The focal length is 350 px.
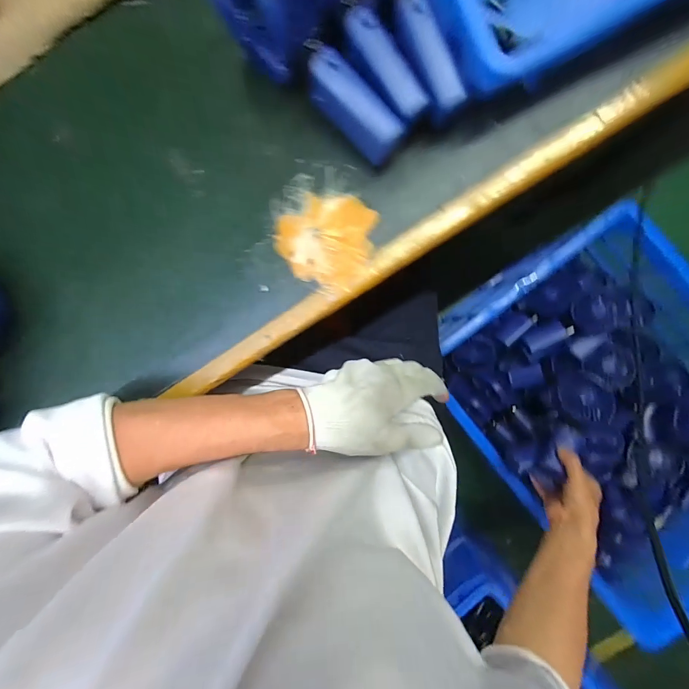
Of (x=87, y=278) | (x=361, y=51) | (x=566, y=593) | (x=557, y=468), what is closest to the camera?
(x=361, y=51)

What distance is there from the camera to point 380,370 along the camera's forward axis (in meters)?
0.31

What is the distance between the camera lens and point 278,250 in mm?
315

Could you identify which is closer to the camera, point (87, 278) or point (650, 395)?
point (87, 278)

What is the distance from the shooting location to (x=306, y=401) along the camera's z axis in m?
0.29

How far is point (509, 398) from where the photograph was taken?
2.396 feet

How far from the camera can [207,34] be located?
29.3 centimetres

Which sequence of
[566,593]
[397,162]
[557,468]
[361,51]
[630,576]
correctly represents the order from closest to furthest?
[361,51] < [397,162] < [566,593] < [557,468] < [630,576]

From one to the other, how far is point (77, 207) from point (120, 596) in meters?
0.35

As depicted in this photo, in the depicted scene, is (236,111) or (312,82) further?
(236,111)

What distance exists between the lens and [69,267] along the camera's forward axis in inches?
13.40

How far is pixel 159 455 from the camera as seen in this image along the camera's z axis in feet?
0.84

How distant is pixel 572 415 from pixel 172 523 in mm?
724

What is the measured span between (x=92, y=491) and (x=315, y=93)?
332 mm

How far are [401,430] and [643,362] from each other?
64.1cm

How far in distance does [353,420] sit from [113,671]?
19.1cm

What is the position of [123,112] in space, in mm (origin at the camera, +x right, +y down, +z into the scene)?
(-203, -212, 318)

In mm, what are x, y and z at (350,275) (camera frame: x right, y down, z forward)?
(5, -62, 313)

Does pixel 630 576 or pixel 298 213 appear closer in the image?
pixel 298 213

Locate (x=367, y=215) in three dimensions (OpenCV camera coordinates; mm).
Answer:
(20, -115, 309)

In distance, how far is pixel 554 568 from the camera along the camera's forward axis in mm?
439

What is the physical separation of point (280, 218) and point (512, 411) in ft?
2.06

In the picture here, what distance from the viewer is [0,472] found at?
0.21 m
